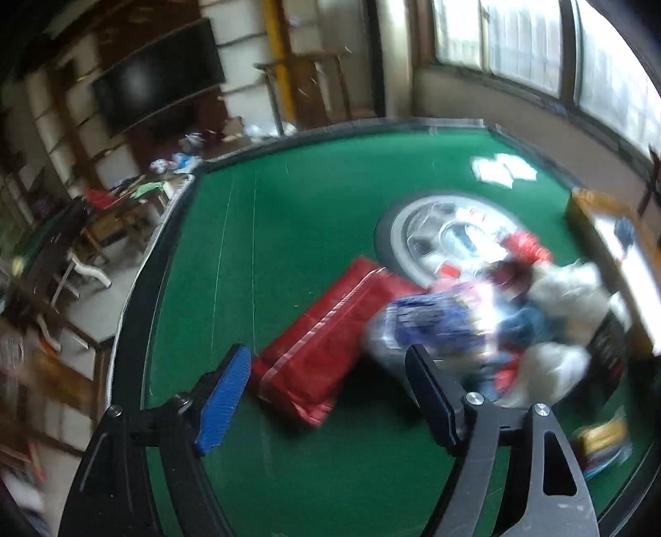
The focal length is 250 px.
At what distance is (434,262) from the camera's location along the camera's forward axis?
0.867 feet

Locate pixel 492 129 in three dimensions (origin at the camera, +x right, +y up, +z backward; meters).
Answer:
(0.481, 0.437, -0.525)

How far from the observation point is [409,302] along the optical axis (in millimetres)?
167

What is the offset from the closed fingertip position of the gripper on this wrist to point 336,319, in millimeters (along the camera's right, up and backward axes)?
(8, 3, -72)

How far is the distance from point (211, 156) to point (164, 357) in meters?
1.828

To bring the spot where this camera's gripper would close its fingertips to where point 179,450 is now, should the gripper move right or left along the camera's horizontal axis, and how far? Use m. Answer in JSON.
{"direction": "left", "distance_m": 0.039}

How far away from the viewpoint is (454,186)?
1.186 ft

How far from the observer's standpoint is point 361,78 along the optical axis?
163.2 cm

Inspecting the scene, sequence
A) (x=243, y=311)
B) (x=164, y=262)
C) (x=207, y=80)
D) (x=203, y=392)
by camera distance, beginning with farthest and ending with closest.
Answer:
(x=207, y=80)
(x=164, y=262)
(x=243, y=311)
(x=203, y=392)

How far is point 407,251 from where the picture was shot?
279 millimetres

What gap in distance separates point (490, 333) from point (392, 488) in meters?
0.131

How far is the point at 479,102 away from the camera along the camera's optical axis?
1090mm

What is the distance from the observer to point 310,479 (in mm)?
147

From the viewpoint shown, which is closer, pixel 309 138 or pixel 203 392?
pixel 203 392

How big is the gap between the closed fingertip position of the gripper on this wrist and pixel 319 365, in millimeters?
56

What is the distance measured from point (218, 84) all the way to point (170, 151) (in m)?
0.781

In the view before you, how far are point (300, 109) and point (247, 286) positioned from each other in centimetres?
114.6

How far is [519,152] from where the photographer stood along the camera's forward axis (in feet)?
1.463

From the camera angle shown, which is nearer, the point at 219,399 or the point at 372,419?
the point at 219,399

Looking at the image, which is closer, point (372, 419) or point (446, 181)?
point (372, 419)

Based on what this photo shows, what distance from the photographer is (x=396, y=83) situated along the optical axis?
1488 millimetres

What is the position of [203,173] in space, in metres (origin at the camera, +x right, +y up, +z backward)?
(-0.292, 0.251, -0.516)

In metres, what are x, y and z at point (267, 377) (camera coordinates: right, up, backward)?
(-0.044, -0.073, -0.178)

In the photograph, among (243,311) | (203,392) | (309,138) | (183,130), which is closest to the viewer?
(203,392)

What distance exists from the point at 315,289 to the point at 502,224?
27.5 cm

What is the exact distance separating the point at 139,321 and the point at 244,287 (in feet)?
0.501

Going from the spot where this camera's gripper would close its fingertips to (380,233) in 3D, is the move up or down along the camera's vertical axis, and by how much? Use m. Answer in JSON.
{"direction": "up", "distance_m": 0.091}
